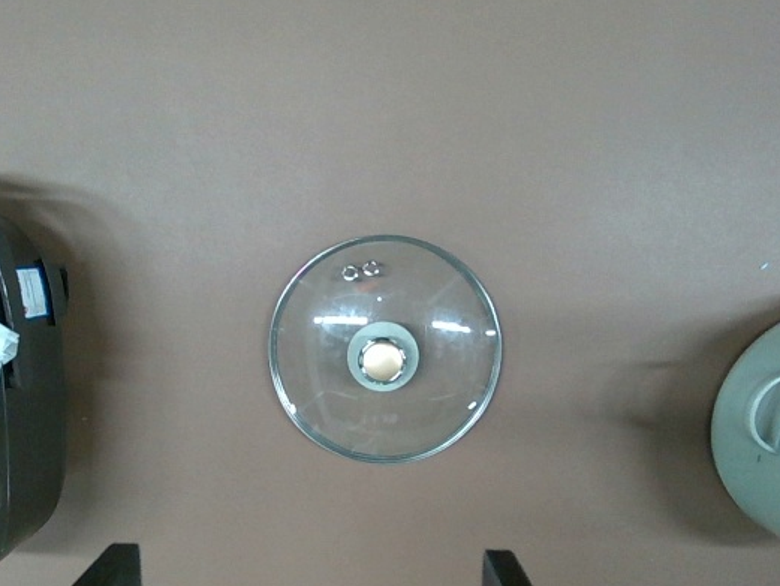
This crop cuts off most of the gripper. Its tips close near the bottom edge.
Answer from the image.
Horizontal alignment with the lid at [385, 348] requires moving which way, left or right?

The answer is right.

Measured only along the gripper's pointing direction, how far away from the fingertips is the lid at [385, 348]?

About 390 millimetres.

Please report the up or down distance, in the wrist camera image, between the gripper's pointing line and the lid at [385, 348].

Just 41 millimetres up.

